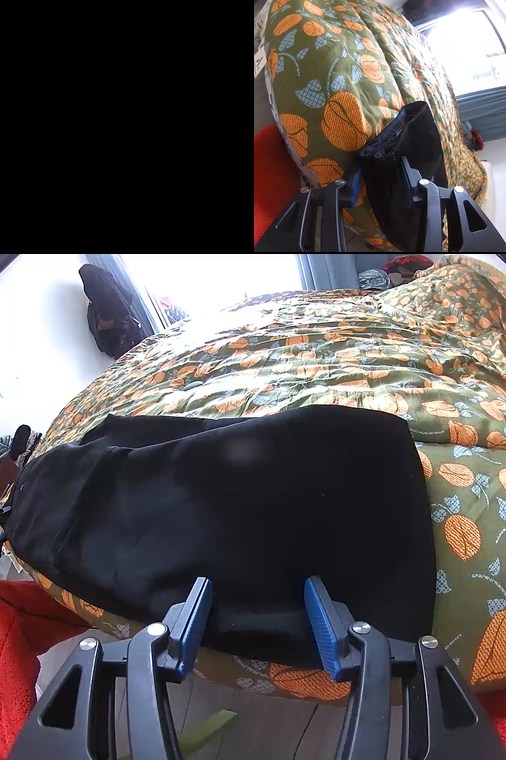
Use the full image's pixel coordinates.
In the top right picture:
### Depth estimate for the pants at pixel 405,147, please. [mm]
About 122 millimeters

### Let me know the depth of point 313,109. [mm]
About 97 millimeters

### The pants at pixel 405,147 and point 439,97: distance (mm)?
About 597 millimeters

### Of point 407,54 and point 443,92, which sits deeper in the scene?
Point 443,92

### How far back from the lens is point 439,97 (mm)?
About 600 millimeters

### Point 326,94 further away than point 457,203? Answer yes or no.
Yes

